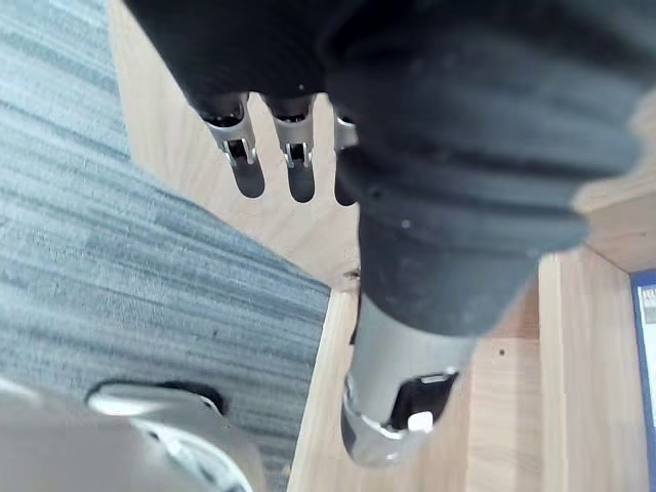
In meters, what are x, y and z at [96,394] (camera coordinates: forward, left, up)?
(0.457, 0.355, -0.206)

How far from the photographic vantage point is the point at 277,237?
1.724ft

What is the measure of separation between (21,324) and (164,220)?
24.5 centimetres

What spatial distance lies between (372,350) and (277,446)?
0.601 metres

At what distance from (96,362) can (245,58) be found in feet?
1.861

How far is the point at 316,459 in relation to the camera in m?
0.533

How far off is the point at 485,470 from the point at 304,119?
2.385 ft

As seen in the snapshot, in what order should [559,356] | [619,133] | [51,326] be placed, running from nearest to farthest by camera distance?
[619,133]
[559,356]
[51,326]

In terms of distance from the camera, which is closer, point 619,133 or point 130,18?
point 619,133

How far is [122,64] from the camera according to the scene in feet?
1.027

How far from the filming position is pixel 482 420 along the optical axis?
0.637 metres

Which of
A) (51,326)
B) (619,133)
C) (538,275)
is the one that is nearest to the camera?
(619,133)

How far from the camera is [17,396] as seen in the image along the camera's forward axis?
23.3 centimetres

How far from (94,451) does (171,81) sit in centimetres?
31.5

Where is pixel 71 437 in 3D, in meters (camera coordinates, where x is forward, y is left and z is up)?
(0.142, 0.123, -0.085)

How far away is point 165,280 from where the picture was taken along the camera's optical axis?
53.6 centimetres

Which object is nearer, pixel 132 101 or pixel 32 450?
pixel 32 450

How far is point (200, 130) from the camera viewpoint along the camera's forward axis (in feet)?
1.169

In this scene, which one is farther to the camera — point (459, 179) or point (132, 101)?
point (132, 101)

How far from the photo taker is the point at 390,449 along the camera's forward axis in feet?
0.233

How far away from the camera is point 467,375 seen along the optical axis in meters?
0.690

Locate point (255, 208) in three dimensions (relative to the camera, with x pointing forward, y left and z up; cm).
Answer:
(46.7, 12.3, 7.0)

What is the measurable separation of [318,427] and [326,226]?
372mm
